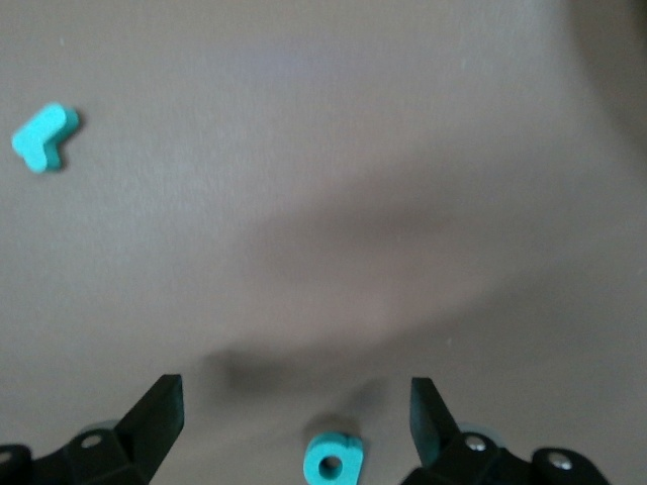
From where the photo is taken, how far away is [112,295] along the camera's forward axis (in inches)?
6.61

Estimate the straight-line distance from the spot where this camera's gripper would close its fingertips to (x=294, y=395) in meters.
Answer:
0.011

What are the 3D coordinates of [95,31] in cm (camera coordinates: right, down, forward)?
(-9.2, -8.5, 15.5)

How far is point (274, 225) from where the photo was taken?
0.533 ft

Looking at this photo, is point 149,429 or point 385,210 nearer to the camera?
point 149,429

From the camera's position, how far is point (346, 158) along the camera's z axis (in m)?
0.158

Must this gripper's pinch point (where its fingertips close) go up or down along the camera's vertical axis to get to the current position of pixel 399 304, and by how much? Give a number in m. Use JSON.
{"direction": "up", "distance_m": 0.034}

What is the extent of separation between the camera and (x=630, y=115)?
0.502ft

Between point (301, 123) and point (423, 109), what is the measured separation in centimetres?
4.9

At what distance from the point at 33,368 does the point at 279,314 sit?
11.4cm

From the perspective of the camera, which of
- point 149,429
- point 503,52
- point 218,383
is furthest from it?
point 218,383

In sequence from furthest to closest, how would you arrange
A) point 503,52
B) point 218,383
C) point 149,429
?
point 218,383, point 503,52, point 149,429

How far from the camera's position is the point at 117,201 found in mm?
163

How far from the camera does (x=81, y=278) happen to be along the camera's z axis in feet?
0.549

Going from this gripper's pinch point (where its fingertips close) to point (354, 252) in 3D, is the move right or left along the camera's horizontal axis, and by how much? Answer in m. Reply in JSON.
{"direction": "right", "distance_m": 0.023}

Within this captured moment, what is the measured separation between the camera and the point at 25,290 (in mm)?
169

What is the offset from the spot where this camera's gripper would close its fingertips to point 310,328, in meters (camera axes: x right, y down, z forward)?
(0.004, -0.023, 0.004)

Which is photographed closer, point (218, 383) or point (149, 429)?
point (149, 429)

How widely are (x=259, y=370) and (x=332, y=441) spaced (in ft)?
0.144

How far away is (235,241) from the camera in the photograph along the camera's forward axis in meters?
0.164

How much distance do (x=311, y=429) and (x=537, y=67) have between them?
0.178m

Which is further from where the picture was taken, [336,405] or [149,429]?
[336,405]

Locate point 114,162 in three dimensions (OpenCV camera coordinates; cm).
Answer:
(-8.7, -3.4, 16.1)

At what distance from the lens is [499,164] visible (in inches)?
6.18

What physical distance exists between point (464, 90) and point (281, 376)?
0.463 feet

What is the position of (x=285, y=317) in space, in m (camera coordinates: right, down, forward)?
(-0.017, 0.031, 0.167)

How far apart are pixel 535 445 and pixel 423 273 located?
9.4 cm
